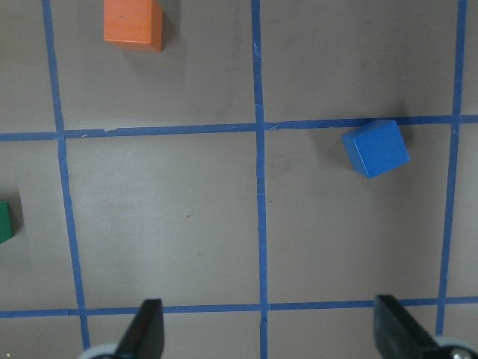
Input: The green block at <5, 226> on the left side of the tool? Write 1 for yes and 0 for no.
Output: 1
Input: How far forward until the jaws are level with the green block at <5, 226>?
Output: 27.2 cm
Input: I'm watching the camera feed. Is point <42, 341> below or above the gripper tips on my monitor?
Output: Below
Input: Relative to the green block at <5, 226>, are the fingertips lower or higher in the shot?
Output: Lower
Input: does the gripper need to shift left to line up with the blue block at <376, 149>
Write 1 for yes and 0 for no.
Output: 0
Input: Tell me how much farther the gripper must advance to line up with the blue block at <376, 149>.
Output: 22.4 cm
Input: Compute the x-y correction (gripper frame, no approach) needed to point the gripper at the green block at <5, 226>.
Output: Left by 30.9 cm; down by 3.1 cm
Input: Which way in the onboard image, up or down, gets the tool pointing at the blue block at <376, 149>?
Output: Up
